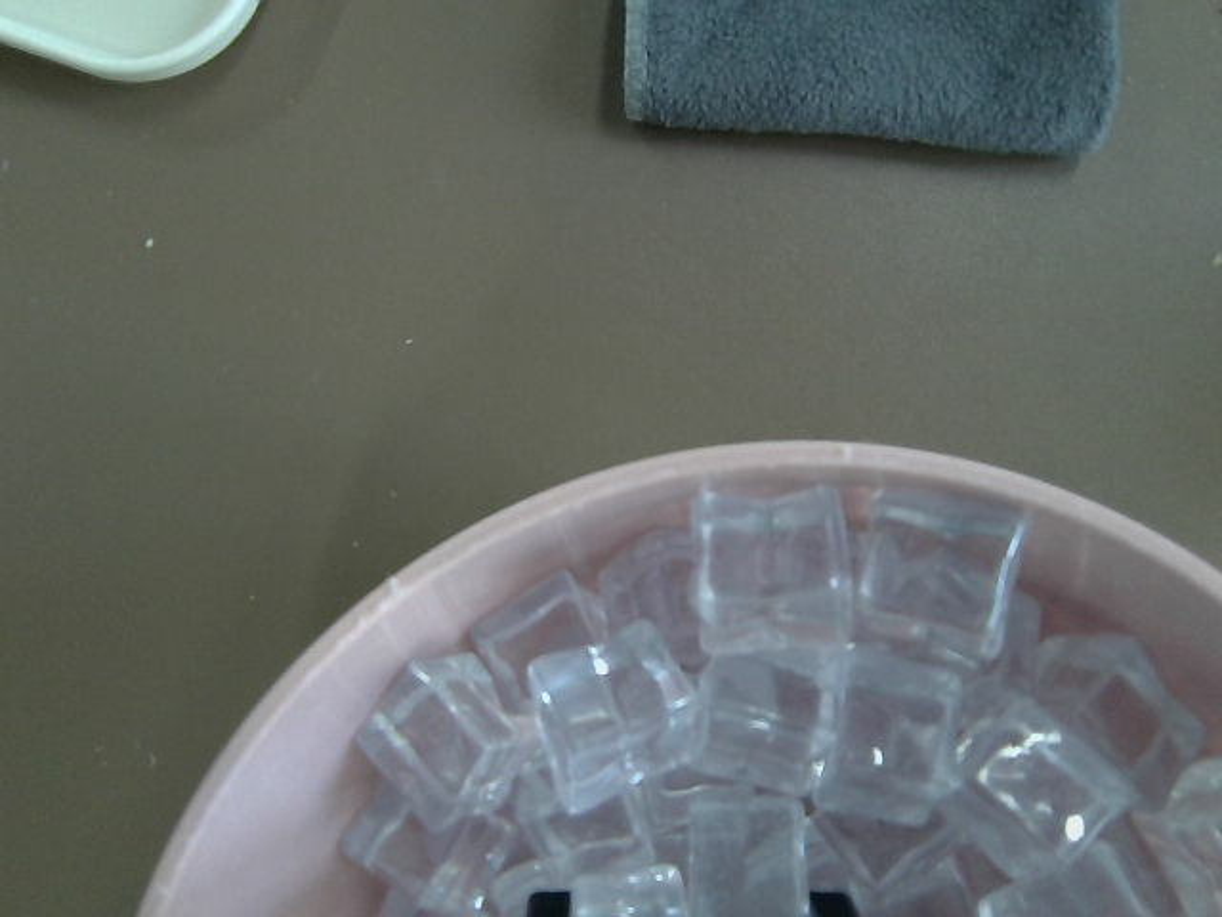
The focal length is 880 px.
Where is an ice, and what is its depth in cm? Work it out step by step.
Pixel: (774, 574)
Opposite edges: (697, 570), (849, 566)
Size in the image = √((849 - 697)² + (570 - 566)²) = 152 px
Actual size ≈ 2.4 cm
Depth = focal length · actual size / size in the image = 880 · 2.4 / 152 = 13.9 cm
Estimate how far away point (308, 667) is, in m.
0.126
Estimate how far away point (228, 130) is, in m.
0.239
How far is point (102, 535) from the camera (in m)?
0.230
